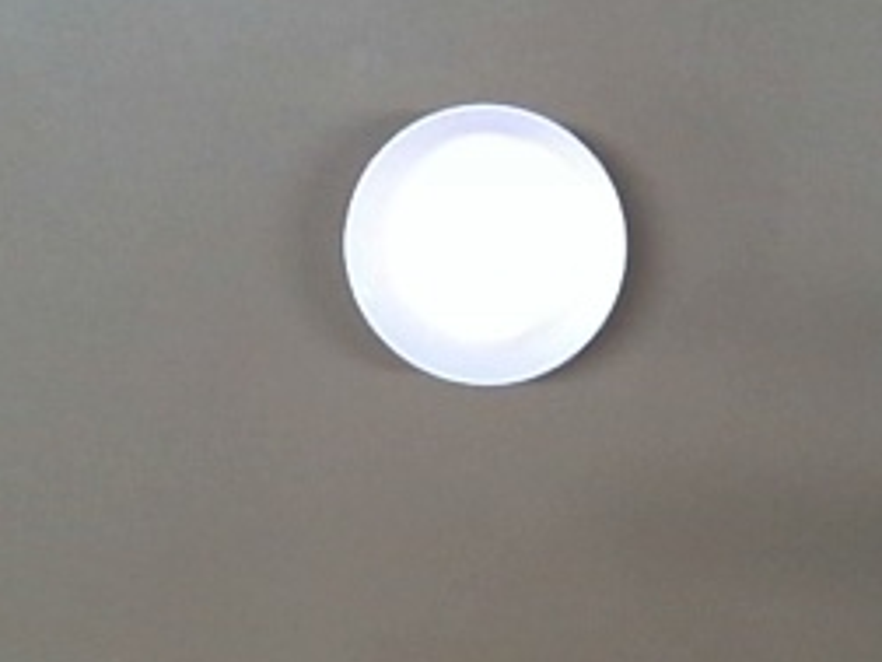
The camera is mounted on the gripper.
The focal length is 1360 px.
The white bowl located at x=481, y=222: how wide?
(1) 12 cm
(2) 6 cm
1
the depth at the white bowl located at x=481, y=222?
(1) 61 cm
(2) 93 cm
1
